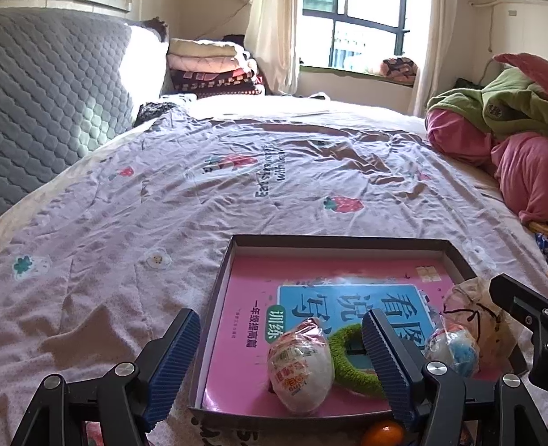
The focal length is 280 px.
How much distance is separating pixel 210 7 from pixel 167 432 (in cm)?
294.4

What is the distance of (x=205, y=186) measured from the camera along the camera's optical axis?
1.640 feet

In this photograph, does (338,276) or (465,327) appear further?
(338,276)

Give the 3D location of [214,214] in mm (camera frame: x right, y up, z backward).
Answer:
(-93, 13, -430)

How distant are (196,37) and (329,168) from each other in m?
2.437

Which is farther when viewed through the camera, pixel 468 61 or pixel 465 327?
pixel 468 61

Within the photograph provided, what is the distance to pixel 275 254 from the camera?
35.2 centimetres

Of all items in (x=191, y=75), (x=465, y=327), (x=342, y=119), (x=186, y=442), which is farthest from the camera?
(x=191, y=75)

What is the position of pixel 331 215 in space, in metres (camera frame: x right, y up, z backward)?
(0.094, 0.013, -0.449)

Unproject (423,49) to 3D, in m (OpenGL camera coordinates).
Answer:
(1.569, 1.899, -2.219)

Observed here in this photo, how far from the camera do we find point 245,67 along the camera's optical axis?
169.8cm

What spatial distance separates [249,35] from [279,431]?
2773mm

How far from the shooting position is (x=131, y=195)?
47.0 cm

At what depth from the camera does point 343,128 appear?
86.4 centimetres

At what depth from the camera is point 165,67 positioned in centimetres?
143.7

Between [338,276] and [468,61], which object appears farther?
[468,61]

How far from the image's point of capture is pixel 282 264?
341 millimetres

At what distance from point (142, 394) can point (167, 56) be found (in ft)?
6.461

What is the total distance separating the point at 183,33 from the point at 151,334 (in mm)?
2806

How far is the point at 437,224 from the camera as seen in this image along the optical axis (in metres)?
0.434

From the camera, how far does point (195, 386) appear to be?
17.7 centimetres

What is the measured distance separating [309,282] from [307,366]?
0.493 feet

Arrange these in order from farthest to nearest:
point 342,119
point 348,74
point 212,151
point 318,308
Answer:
point 348,74 → point 342,119 → point 212,151 → point 318,308
